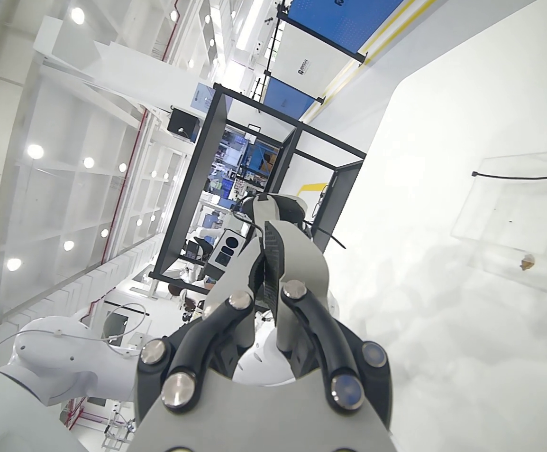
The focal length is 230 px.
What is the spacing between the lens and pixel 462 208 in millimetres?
292

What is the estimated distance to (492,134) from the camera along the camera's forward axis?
10.96 inches

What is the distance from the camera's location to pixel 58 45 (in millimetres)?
1598

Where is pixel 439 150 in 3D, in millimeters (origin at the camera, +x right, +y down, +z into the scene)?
(269, -122, 361)

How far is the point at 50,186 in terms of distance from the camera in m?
2.636

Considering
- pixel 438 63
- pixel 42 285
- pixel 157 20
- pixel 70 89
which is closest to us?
pixel 438 63

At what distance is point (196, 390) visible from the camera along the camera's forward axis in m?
0.055

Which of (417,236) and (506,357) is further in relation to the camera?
(417,236)

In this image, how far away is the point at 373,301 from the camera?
39.2 centimetres

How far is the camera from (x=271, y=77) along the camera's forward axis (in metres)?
3.849

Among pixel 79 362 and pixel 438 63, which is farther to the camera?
pixel 438 63

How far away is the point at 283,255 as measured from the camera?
0.102 metres

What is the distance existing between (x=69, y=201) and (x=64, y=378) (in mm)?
3738

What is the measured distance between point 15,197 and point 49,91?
118.2cm

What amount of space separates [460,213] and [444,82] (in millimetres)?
281

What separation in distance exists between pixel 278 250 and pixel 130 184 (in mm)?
4672

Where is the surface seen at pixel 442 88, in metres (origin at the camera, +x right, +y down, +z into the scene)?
(0.313, -0.253, 0.398)
